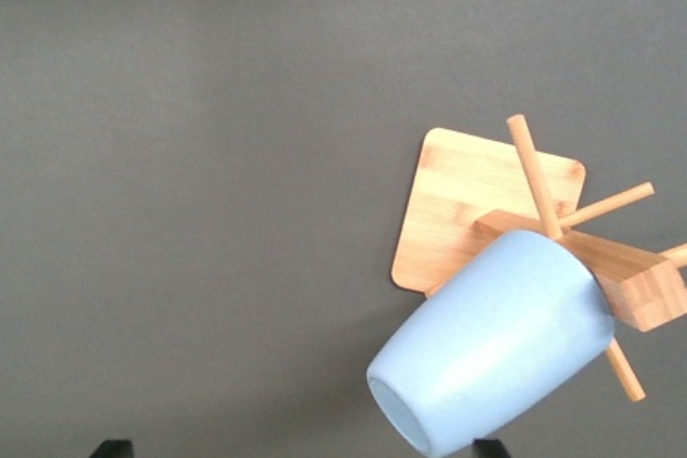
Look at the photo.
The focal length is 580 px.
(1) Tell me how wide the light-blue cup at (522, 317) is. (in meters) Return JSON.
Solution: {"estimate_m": 0.072}
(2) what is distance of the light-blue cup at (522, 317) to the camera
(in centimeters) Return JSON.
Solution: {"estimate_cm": 27.0}
